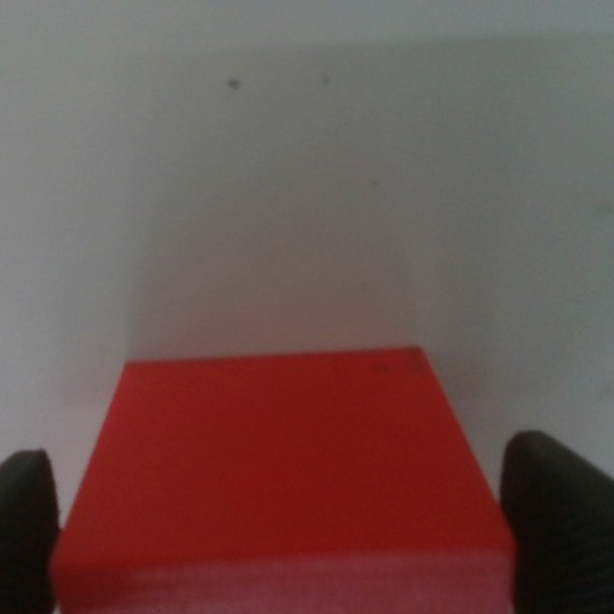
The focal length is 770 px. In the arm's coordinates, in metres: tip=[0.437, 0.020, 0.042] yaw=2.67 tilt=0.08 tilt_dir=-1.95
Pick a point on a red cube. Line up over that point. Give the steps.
Red cube: pixel (285, 469)
Spot straight below the gripper: (291, 496)
Offset right in the image ≈ -0.001 m
Offset up in the image ≈ 0.008 m
Image right, in the arm's axes = (cos(yaw), sin(yaw)) = (cos(2.67), sin(2.67)) = (-0.891, 0.454)
Image up, in the arm's axes = (-sin(yaw), cos(yaw)) = (-0.454, -0.891)
Move = offset right · image right + offset up · image up = -0.001 · (-0.891, 0.454) + 0.008 · (-0.454, -0.891) = (-0.003, -0.008) m
New position = tip + move = (0.437, 0.020) + (-0.003, -0.008) = (0.434, 0.012) m
Distance to move = √((-0.003)² + (-0.008)²) = 0.009 m
Already lined up (within 0.02 m)? 0.009 < 0.02, so yes
